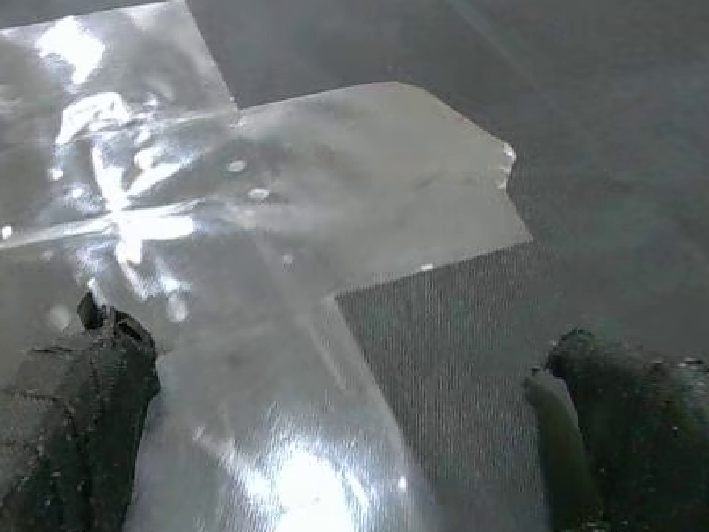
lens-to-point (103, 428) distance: 7.7 cm
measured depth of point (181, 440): 11.4 cm
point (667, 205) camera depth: 17.2 cm
